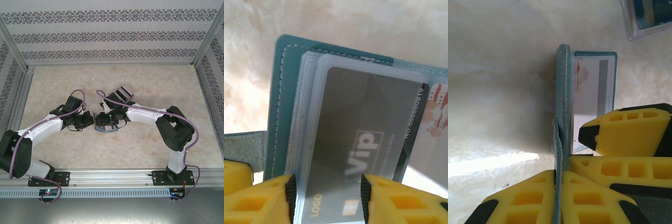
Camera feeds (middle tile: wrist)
[request] Which way should you move, and how far in each direction, so you point directly at the teal stitched leather card holder @ column 278, row 93? In mm, please. Answer in a sentence.
[reply] The end effector points straight at the teal stitched leather card holder @ column 278, row 93 after shifting 21 millimetres left and 47 millimetres up.
